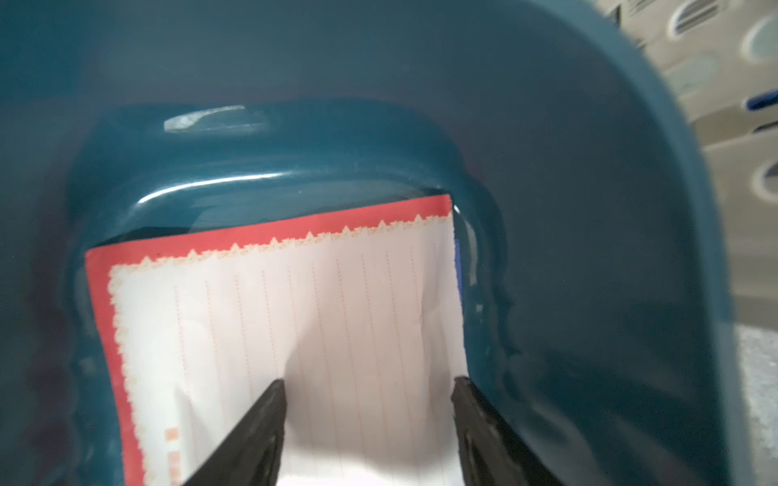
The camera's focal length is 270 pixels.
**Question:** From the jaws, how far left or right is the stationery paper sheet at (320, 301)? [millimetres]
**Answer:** left: 21

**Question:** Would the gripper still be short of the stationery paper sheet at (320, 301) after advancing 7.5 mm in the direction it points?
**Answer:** yes

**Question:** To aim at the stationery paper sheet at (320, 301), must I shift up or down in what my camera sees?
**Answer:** up

